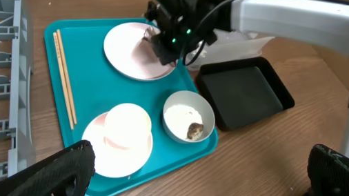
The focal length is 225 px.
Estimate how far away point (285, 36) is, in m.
0.328
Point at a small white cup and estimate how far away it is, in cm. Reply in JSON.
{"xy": [128, 123], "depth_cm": 38.1}
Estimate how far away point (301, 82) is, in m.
0.810
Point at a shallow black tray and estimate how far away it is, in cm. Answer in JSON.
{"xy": [246, 92], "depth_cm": 66.1}
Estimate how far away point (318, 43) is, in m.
0.306
